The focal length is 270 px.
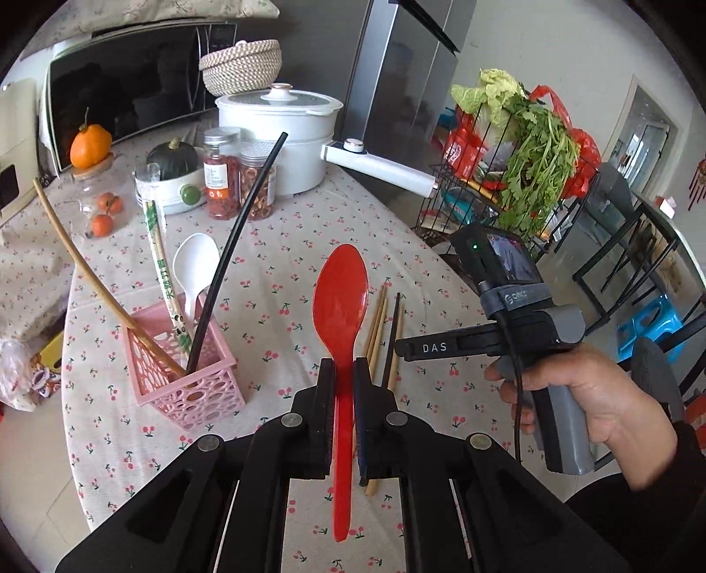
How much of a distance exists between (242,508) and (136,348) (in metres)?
0.19

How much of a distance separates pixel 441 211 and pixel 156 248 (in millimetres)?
602

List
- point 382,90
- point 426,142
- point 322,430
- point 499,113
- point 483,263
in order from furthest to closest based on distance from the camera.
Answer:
point 426,142
point 382,90
point 499,113
point 483,263
point 322,430

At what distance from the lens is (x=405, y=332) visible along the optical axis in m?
0.33

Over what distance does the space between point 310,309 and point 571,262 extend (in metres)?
2.00

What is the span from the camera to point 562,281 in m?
1.22

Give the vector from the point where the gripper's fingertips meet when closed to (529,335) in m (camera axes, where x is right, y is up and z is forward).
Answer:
(0.114, 0.012, 0.007)

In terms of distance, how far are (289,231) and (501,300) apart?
344mm

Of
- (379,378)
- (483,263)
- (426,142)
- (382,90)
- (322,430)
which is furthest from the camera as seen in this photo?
(426,142)

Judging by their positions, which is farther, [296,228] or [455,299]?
[296,228]

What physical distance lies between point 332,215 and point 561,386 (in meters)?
0.43

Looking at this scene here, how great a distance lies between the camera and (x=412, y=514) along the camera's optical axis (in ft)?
0.14

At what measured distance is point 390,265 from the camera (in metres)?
0.41

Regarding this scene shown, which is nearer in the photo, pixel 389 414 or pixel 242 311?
pixel 389 414

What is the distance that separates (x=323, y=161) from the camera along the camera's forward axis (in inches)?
18.13

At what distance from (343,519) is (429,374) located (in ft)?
0.72

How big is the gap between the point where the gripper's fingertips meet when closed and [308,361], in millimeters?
161

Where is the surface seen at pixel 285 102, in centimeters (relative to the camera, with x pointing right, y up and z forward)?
(-10.3, 33.8, 37.2)

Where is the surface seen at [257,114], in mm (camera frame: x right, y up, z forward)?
(-133, 278, 327)

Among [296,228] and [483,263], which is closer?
[483,263]

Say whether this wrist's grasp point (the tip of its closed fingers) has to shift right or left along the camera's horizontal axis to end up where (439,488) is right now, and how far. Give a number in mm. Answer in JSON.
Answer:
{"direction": "right", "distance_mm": 21}

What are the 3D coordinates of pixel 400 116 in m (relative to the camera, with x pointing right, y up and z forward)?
(0.185, 0.601, 0.739)

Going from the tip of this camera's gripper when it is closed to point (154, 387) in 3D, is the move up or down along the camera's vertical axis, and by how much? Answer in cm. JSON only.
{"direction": "down", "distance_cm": 3.6}

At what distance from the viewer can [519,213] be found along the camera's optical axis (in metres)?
0.35

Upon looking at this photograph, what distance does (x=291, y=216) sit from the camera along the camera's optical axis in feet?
1.46

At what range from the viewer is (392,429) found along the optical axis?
7.1 cm

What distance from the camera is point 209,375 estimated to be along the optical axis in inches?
6.09
